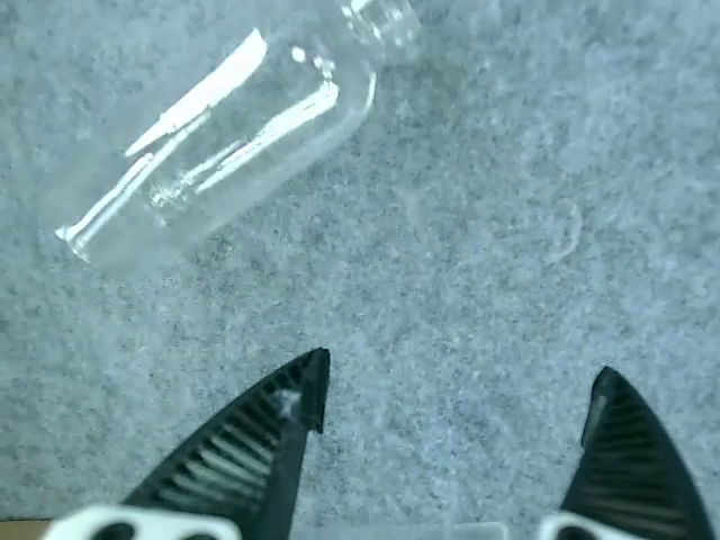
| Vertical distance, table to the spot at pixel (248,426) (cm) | 7.7 |
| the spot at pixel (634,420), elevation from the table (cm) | 6.0 |
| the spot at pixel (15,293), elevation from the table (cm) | 0.0 |
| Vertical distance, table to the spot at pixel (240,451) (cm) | 8.3 |
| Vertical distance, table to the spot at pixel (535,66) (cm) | 0.0 |
